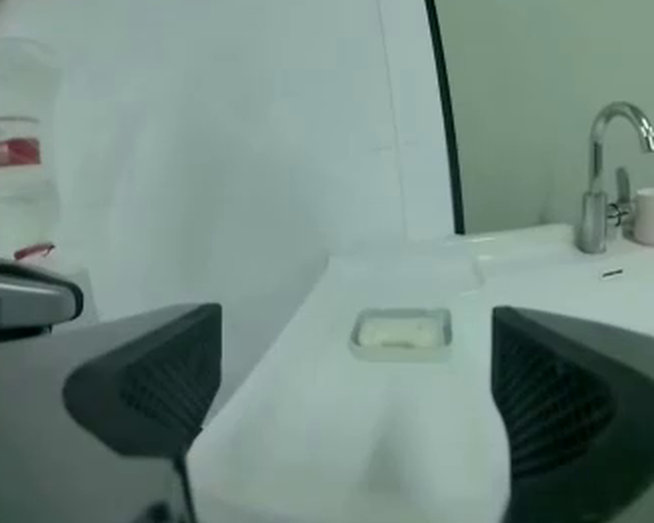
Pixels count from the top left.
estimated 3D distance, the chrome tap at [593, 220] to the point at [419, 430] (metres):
0.473
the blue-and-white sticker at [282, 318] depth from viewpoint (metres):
no blue-and-white sticker visible
